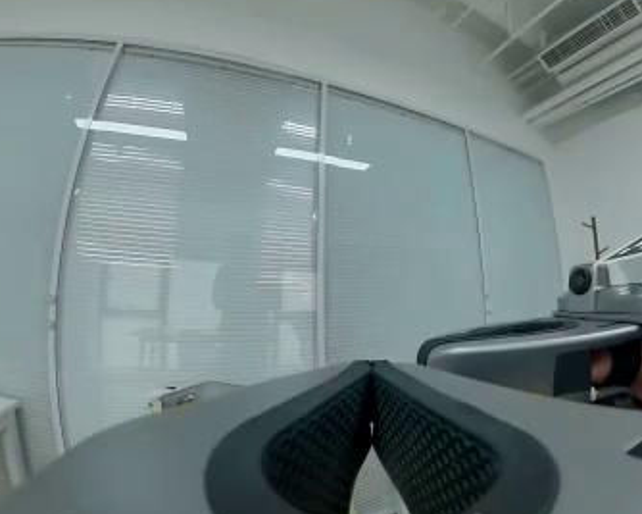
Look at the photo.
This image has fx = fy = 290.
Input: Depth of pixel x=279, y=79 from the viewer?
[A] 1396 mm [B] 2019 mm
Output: A
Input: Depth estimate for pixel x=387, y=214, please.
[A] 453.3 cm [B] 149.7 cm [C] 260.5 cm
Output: B
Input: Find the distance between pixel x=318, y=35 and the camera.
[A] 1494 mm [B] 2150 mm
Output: A
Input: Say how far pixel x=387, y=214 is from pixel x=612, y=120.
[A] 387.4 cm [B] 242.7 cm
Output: B
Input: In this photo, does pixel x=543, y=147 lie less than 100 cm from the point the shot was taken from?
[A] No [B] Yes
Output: A
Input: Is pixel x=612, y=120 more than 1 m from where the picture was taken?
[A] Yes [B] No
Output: A
